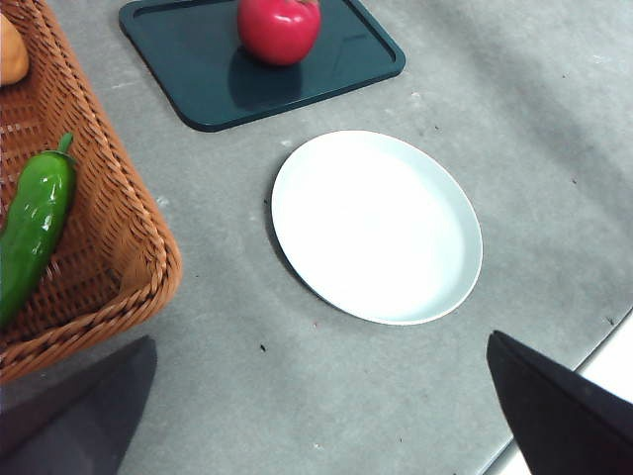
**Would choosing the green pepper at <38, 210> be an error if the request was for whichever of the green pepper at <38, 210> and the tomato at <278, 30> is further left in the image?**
no

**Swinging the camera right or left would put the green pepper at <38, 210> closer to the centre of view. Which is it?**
left

